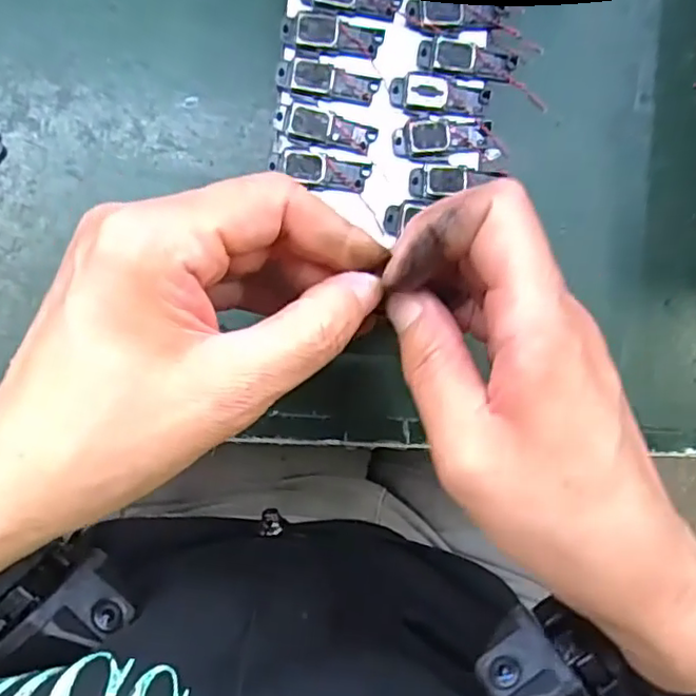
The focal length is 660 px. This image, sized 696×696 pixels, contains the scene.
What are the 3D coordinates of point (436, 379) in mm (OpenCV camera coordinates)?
(27, 9, 200)

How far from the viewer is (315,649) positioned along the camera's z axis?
23.4cm

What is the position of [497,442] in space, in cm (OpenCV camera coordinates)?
(4.2, 2.7, 18.8)

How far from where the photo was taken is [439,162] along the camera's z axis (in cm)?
26.2

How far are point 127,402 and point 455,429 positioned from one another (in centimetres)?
9.1

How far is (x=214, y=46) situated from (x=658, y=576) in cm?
26.9

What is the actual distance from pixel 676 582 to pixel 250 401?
0.432 ft

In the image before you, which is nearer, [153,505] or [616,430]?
[616,430]

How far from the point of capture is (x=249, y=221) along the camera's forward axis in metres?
0.18

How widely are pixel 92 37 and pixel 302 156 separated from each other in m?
0.12

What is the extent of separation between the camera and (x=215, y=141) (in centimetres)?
29.3

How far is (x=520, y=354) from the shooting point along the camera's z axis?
0.18m

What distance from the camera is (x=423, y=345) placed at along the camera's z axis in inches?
8.10

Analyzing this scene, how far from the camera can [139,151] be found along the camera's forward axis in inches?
11.39

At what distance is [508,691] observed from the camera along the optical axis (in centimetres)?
21.8

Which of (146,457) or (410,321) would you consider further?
(410,321)

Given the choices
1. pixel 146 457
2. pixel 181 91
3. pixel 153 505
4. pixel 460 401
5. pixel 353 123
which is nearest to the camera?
pixel 146 457

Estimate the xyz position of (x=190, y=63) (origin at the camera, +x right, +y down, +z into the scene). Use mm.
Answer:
(-70, -126, 292)

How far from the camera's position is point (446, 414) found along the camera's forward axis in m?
0.20

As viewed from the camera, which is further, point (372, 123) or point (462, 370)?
point (372, 123)

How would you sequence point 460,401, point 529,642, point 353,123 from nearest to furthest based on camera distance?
point 460,401 < point 529,642 < point 353,123

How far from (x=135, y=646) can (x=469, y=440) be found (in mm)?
119

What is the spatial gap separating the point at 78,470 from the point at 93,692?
6.6 centimetres
